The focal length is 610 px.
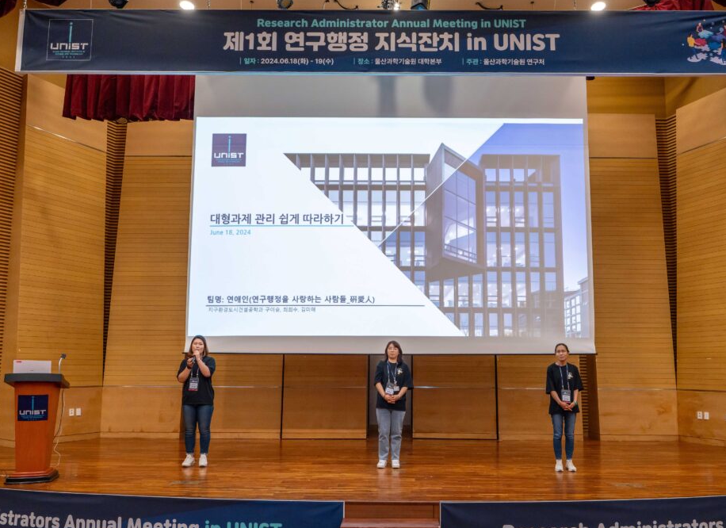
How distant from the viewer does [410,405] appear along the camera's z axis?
986 cm

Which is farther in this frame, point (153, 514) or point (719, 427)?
point (719, 427)

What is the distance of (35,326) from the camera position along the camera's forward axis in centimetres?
817

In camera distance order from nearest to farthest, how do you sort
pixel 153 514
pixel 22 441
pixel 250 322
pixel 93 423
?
pixel 153 514 → pixel 22 441 → pixel 250 322 → pixel 93 423

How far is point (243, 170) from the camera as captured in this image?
25.5ft

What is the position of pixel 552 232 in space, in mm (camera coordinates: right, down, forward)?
(2402, -395, 7662)

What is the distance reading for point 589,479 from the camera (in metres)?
5.86

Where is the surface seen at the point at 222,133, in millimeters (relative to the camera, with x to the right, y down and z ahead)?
(-1814, -1681, 7927)

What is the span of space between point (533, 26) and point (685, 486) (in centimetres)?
456

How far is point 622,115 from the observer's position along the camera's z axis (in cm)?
963

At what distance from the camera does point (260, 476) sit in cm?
597

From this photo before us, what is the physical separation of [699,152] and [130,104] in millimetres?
8271

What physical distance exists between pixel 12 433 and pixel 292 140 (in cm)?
518

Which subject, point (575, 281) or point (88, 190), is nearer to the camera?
point (575, 281)

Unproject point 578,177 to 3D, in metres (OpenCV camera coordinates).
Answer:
(2.75, -1.11, 7.74)

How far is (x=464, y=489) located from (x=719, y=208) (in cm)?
588

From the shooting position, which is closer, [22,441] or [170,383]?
[22,441]

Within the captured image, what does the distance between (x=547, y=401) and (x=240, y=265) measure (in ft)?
15.9

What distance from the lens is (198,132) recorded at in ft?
26.2

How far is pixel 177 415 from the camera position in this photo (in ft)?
29.2

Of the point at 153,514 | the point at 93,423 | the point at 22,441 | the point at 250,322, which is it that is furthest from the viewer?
the point at 93,423

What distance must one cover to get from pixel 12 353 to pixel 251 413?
324cm

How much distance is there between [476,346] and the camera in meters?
7.40
